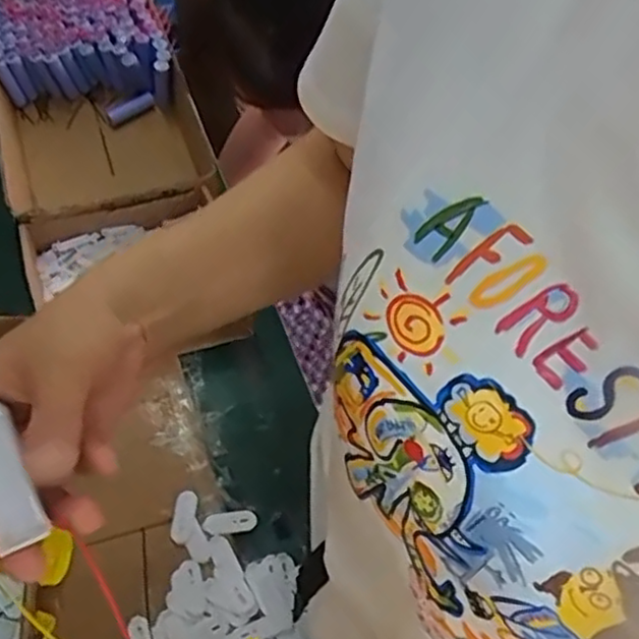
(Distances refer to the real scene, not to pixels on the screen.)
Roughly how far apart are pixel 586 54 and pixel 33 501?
0.238 m

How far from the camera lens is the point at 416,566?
0.287 meters

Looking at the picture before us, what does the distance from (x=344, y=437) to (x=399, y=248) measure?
0.105 metres

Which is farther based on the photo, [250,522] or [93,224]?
[93,224]

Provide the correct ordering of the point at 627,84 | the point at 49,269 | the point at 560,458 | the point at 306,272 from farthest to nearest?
1. the point at 49,269
2. the point at 306,272
3. the point at 560,458
4. the point at 627,84

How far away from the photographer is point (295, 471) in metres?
0.659

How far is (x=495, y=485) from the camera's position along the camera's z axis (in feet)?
0.746

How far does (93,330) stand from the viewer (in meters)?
0.320

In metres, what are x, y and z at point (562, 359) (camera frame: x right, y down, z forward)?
(0.076, 0.013, 0.222)

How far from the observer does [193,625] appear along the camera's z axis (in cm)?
55.8

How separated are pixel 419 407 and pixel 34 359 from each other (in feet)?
0.560

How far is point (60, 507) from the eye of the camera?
0.253 meters

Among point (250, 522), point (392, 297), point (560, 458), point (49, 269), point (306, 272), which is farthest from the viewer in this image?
point (49, 269)

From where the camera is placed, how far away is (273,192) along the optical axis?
0.412 meters

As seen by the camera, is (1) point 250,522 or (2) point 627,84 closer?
(2) point 627,84

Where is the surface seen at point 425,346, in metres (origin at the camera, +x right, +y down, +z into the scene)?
(0.037, 0.010, 0.246)

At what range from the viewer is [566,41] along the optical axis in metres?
0.209

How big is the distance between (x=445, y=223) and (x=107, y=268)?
187 mm

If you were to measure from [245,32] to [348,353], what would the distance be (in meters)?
0.388

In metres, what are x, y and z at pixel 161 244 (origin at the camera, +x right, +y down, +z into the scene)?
(-0.086, -0.040, 0.370)

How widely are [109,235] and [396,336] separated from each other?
0.552 meters

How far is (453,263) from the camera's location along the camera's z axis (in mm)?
239

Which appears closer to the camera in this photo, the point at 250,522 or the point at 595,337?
the point at 595,337
